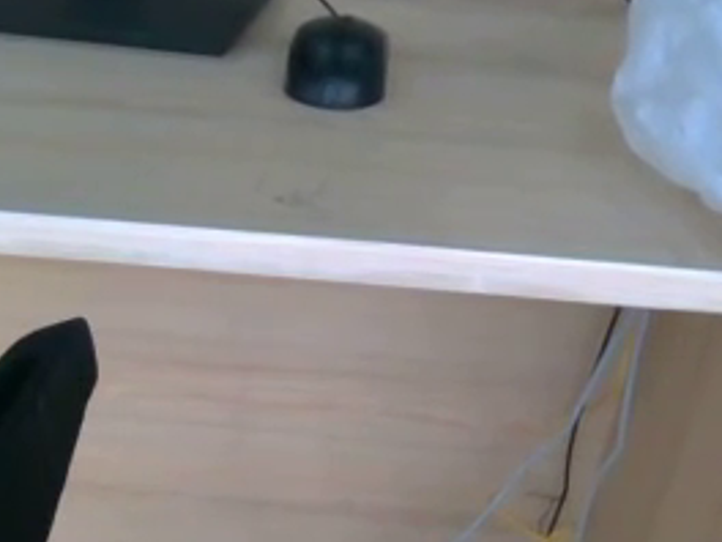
Q1. Determine the physical width of the black mouse at x=337, y=67. Answer in cm. Round it.
A1. 5 centimeters.

